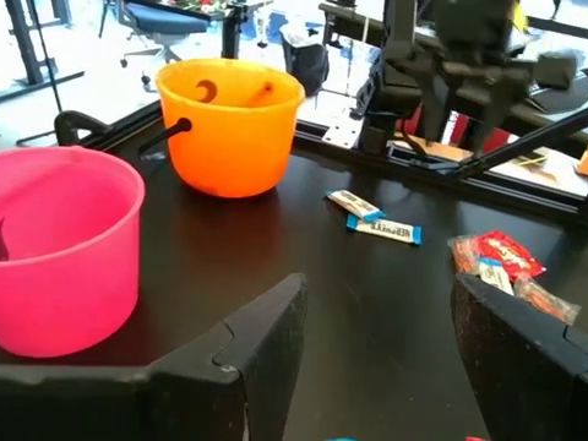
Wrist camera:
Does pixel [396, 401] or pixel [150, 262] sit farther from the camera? Pixel [150, 262]
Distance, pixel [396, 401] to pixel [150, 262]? 27.3 cm
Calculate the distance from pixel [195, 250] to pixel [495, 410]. 39.2 cm
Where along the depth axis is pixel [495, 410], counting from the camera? 7.8 cm
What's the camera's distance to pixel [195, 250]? 44.1 cm
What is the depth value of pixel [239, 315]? 7.9 cm
